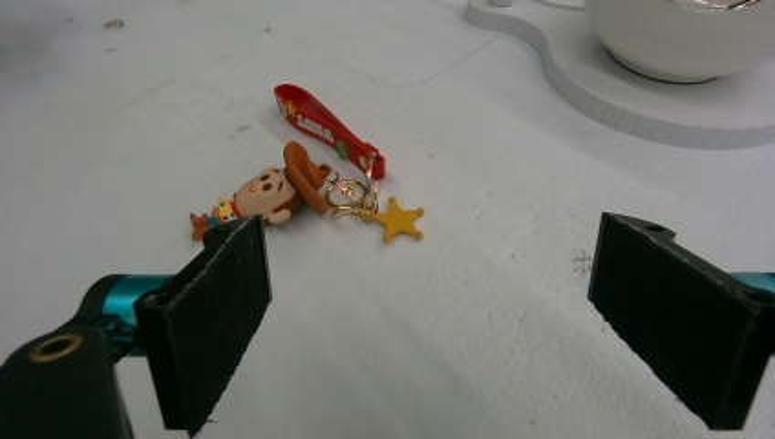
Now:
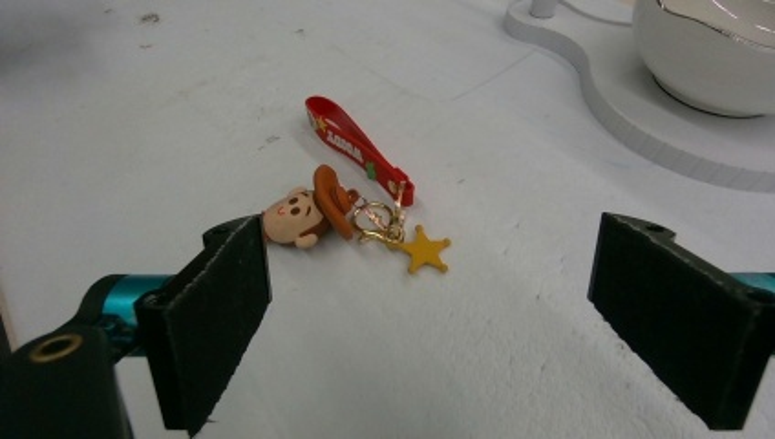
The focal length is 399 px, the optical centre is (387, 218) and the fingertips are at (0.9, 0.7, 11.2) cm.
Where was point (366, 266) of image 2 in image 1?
[341, 238]
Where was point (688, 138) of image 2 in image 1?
[645, 104]
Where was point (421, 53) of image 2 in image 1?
[387, 44]
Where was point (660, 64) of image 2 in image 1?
[615, 39]
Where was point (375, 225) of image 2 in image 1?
[349, 199]
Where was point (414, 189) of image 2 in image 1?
[384, 162]
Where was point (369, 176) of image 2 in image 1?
[340, 156]
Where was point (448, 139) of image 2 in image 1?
[417, 119]
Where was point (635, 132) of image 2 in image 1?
[595, 103]
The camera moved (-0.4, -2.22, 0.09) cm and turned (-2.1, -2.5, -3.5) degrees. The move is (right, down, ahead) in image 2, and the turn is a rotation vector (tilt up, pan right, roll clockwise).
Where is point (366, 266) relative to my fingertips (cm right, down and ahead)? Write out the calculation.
In image 1: (341, 238)
Lens distortion: small
Without the rotation = (341, 238) rotated by (2.1, 2.5, 3.5) degrees = (358, 221)
Shift in y = 221 - 266 = -45 px
Pixels from centre = 221 - 218 = 3 px
Depth = (focal length * move down - pixels from centre * move ahead) / shift = (399 * (-2.22) - 3 * 0.09) / (-45) = (-885.78 - 0.27) / (-45) = -886.05 / (-45) = 19.7 cm
Right of the camera = (x - centre x) * depth / focal length = (366 - 387) * 19.7 / 399 = -1.0 cm
Down from the camera = (y - centre y) * depth / focal length = (266 - 218) * 19.7 / 399 = 2.4 cm
Offset = (right, down, depth) - fingertips = (-1.0, 2.4, 19.7) - (0.9, 0.7, 11.2) = (-1.9, 1.7, 8.5) cm
Between the fingers? no
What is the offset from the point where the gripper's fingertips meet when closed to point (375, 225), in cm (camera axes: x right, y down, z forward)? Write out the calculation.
In image 1: (349, 199)
Lens distortion: small
Without the rotation = (349, 199) rotated by (2.1, 2.5, 3.5) degrees = (368, 183)
Shift in y = 183 - 225 = -42 px
Pixels from centre = 183 - 218 = -35 px
Depth = (focal length * move down - pixels from centre * move ahead) / shift = (399 * (-2.22) - (-35) * 0.09) / (-42) = (-885.78 - (-3.15)) / (-42) = -882.63 / (-42) = 21.0 cm
Right of the camera = (x - centre x) * depth / focal length = (375 - 387) * 21.0 / 399 = -0.6 cm
Down from the camera = (y - centre y) * depth / focal length = (225 - 218) * 21.0 / 399 = 0.4 cm
Offset = (right, down, depth) - fingertips = (-0.6, 0.4, 21.0) - (0.9, 0.7, 11.2) = (-1.5, -0.3, 9.8) cm
Between the fingers? no
